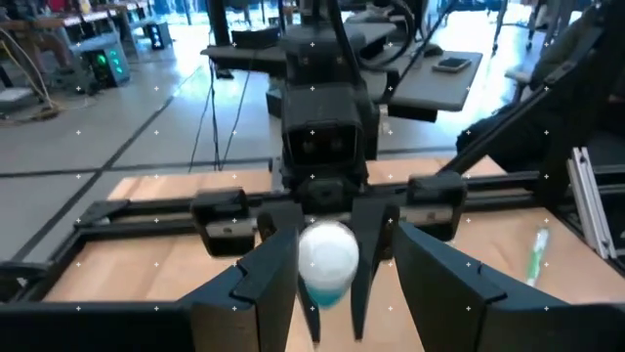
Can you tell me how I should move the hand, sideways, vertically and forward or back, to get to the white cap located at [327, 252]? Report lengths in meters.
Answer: 0.006 m left / 0.008 m down / 0.001 m forward
